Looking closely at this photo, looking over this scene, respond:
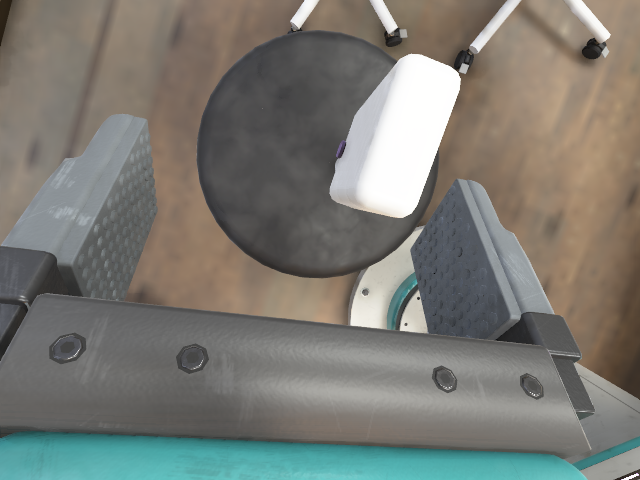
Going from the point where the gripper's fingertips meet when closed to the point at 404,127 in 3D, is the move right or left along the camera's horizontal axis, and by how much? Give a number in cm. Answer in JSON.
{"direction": "right", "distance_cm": 5.8}

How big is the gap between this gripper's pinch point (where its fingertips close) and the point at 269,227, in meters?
0.380

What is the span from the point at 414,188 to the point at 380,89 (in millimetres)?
80

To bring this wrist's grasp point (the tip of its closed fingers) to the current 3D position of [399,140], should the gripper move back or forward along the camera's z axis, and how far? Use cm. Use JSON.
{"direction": "forward", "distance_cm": 10.3}

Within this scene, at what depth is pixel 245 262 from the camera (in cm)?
107.0

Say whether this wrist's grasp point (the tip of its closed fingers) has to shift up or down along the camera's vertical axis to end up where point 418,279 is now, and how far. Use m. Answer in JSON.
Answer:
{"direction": "down", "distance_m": 0.030}

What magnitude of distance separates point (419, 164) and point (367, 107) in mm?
95

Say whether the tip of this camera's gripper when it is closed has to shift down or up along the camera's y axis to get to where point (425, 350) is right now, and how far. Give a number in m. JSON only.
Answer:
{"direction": "down", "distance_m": 0.036}

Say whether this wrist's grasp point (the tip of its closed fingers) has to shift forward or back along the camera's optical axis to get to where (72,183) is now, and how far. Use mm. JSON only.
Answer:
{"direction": "back", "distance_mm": 45}

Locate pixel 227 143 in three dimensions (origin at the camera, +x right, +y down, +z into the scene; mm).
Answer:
(-118, -123, 489)

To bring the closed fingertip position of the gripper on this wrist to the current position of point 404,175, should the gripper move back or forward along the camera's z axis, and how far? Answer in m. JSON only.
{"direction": "forward", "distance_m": 0.106}

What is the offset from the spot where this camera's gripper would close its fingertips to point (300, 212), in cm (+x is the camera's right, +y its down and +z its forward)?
(-1.9, -2.1, 37.6)

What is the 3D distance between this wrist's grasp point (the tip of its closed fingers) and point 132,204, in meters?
0.052

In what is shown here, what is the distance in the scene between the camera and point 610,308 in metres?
1.171

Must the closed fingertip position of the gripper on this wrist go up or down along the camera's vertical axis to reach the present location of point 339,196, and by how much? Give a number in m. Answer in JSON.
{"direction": "up", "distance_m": 0.022}

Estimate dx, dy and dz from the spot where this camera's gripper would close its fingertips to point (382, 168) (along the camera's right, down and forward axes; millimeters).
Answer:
(45, -28, 105)

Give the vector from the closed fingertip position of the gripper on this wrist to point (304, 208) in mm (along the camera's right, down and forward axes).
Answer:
(-14, -26, 376)

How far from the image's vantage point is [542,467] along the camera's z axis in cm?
6.2

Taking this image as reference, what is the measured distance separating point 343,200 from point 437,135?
3.88 inches

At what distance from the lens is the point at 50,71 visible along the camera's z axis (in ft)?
3.201
